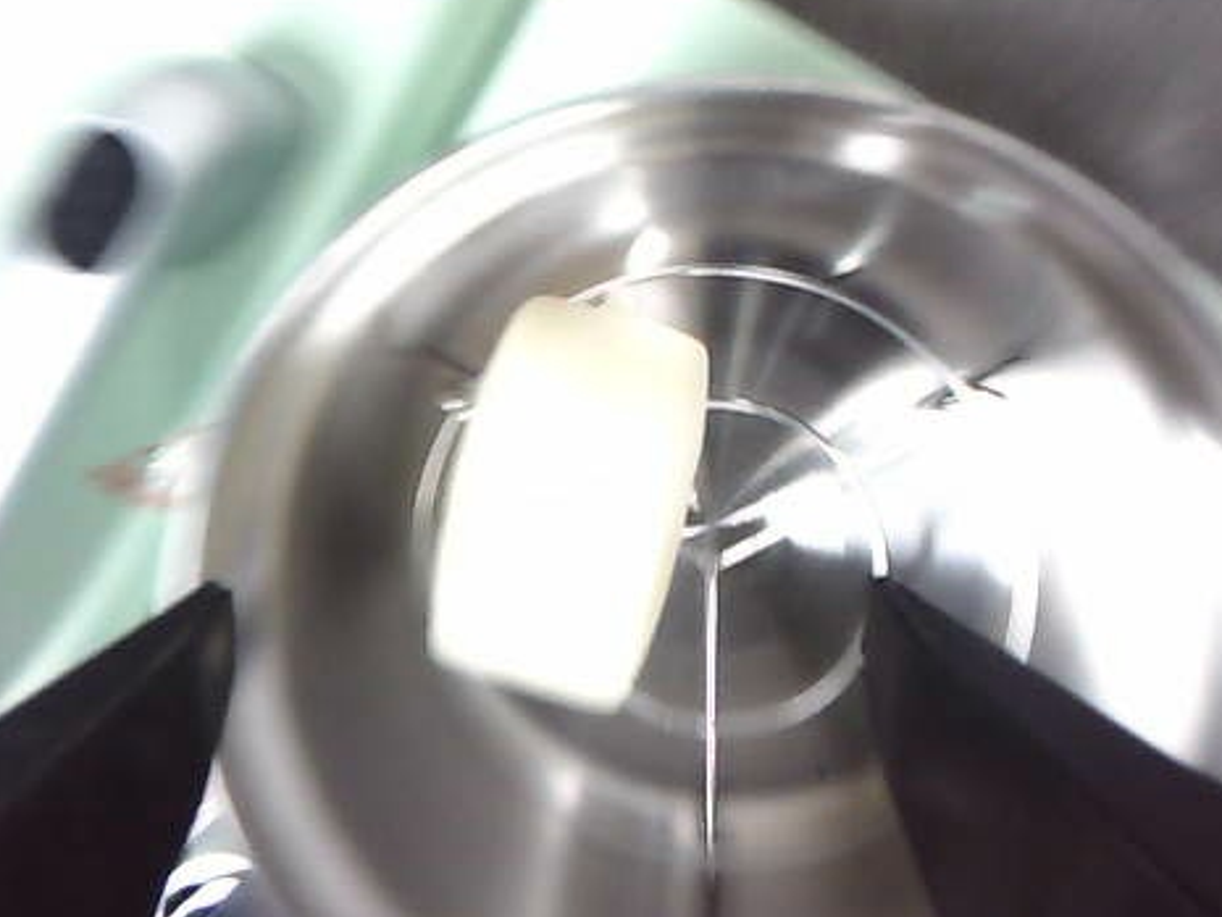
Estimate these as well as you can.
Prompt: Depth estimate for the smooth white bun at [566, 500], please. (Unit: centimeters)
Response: 17.6 centimeters

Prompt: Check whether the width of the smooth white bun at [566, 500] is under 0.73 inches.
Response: No

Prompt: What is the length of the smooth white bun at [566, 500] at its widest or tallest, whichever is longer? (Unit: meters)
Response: 0.063 meters

